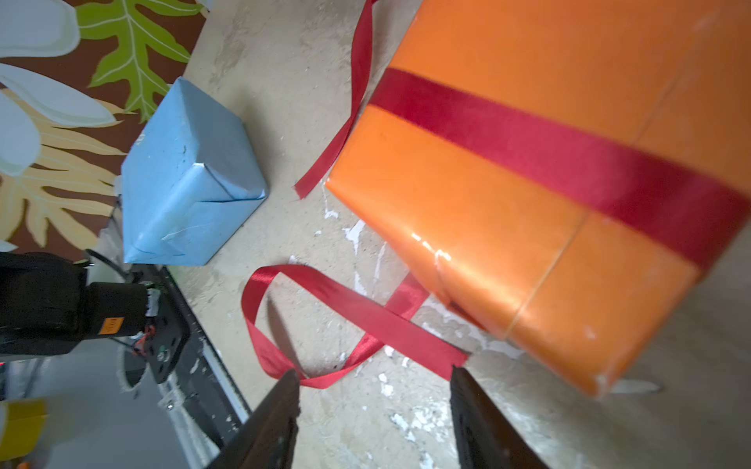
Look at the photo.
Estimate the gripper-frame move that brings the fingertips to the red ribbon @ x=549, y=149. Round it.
2 inches right, then 3 inches up, then 1 inch forward
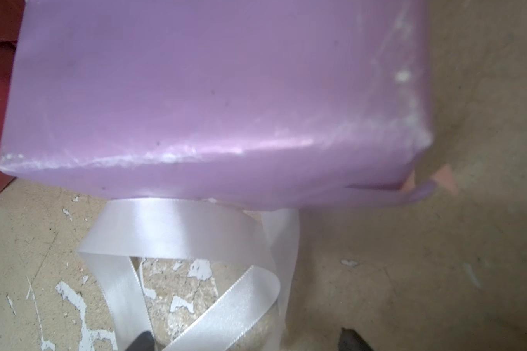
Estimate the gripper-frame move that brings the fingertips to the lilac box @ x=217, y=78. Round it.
0 inches left, then 3 inches up, then 0 inches forward
